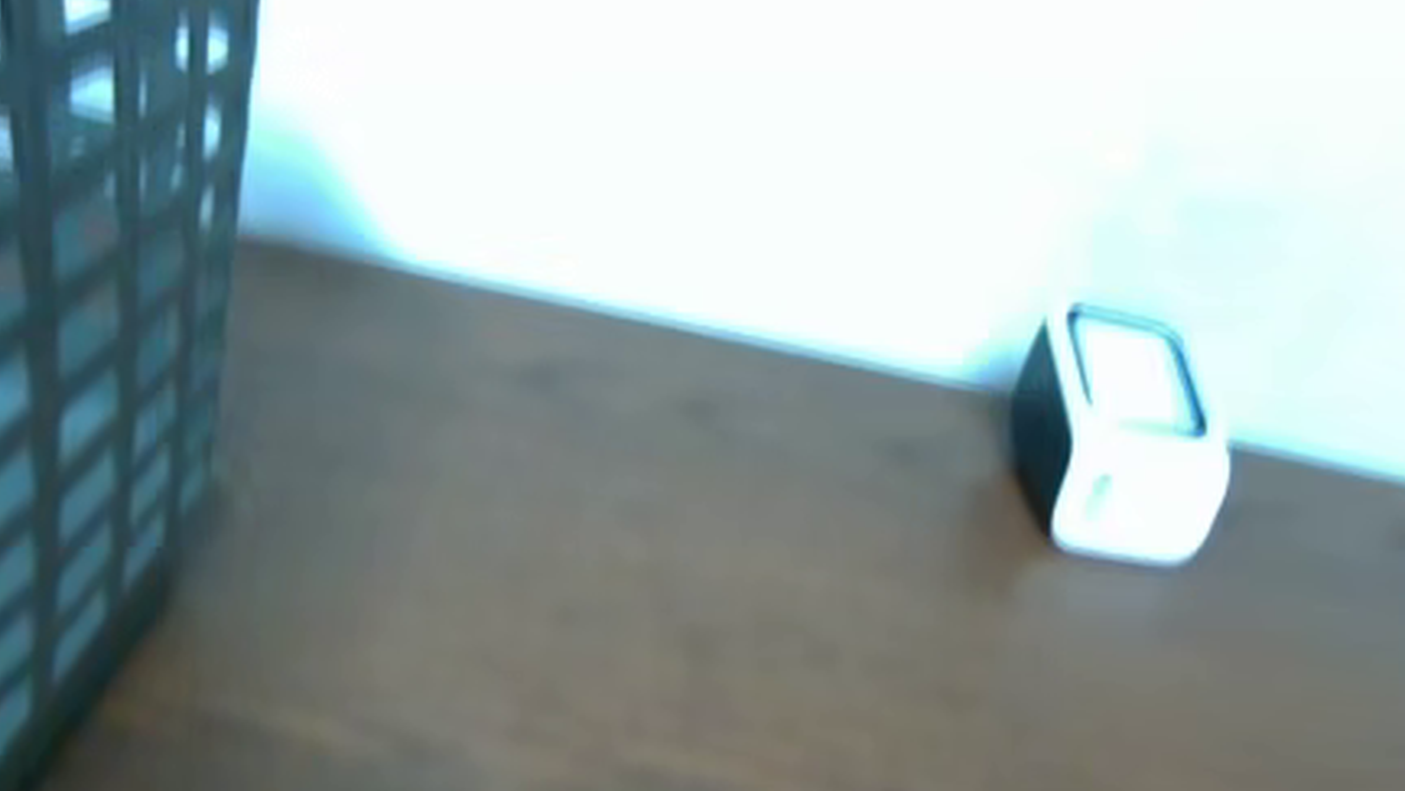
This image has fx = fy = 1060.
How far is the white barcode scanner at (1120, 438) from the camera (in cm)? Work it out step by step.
True span ~ 12.9 cm
Opposite edges: (1120, 314), (1120, 558)
Apparent span = 558 - 314 = 244 px
Distance from the camera = focal length * true span / apparent span = 1060 * 12.9 / 244 = 56.0 cm
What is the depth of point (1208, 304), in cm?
63.7
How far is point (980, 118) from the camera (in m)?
0.562
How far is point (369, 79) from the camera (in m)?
0.530
